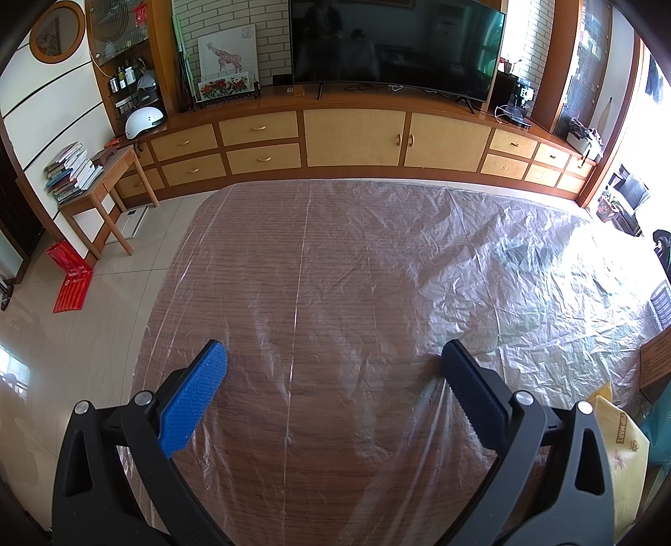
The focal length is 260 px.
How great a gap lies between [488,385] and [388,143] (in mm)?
1474

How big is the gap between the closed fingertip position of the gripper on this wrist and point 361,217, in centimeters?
7.9

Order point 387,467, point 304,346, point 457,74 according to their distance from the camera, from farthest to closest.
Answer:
point 457,74
point 304,346
point 387,467

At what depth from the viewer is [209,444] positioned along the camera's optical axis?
3.21 inches

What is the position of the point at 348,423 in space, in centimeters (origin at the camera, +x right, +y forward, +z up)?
(0.7, 9.0, -5.9)

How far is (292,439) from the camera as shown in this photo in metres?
0.09

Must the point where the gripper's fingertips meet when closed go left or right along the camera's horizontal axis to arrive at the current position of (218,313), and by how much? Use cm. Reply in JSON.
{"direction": "left", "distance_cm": 5.7}

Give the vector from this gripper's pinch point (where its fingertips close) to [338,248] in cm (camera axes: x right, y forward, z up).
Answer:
(0.4, 1.4, 5.0)

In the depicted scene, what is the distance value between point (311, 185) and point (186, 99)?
1.69 metres

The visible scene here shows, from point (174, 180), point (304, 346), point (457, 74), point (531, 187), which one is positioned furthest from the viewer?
point (531, 187)

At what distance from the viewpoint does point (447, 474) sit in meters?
0.07

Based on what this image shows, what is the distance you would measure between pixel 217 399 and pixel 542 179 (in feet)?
7.54

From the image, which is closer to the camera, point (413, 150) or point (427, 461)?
point (427, 461)

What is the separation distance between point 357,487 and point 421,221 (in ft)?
0.50

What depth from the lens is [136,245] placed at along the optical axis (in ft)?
3.85

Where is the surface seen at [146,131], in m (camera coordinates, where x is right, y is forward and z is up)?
(-1.109, 1.064, 0.861)

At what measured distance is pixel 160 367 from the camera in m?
0.10

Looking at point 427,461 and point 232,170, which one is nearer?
point 427,461

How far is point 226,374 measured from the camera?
10.2cm

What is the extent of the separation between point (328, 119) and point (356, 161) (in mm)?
312

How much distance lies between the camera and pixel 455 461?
0.251ft

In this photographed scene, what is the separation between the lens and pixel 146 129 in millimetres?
1054

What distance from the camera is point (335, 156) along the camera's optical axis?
1.36 meters

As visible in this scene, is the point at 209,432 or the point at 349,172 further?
the point at 349,172

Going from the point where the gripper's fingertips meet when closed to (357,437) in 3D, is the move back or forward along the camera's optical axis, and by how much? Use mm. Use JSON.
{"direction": "back", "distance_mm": 44}

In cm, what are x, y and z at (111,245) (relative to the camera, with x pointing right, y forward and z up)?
(-140.9, 119.1, 18.8)

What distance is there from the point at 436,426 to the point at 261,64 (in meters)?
1.89
